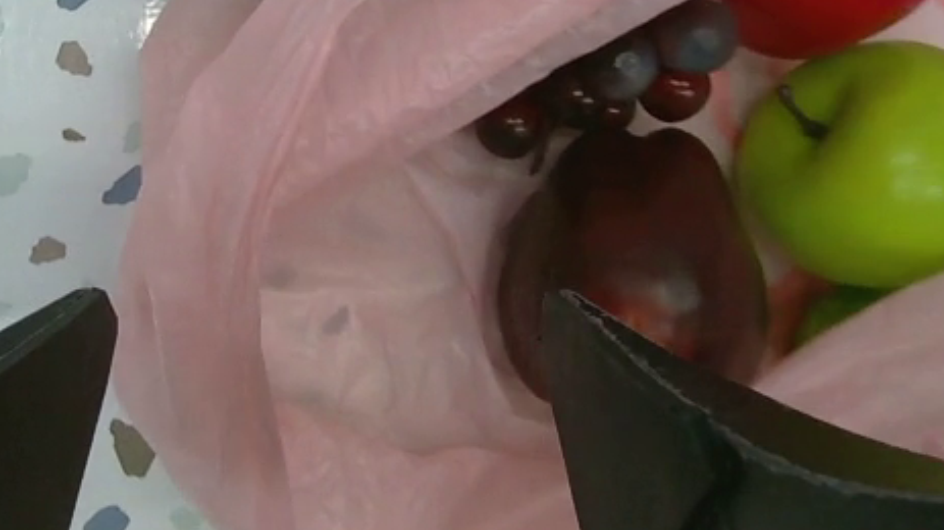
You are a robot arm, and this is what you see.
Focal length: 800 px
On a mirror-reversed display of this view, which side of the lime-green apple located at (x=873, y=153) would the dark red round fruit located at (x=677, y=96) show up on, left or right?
Right
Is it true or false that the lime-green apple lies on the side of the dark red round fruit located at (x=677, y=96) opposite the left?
True
